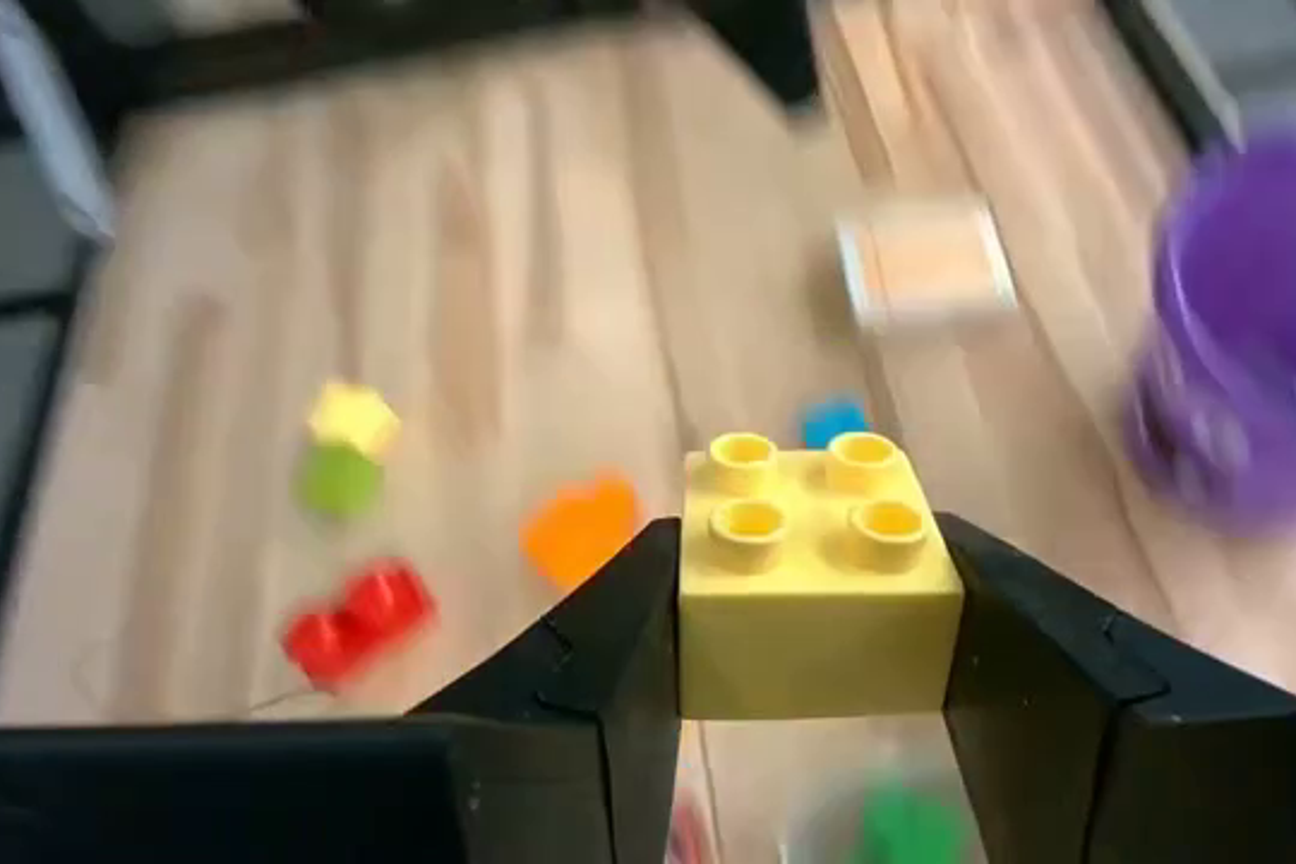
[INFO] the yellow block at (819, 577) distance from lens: 9 cm
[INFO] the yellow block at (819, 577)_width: 3 cm
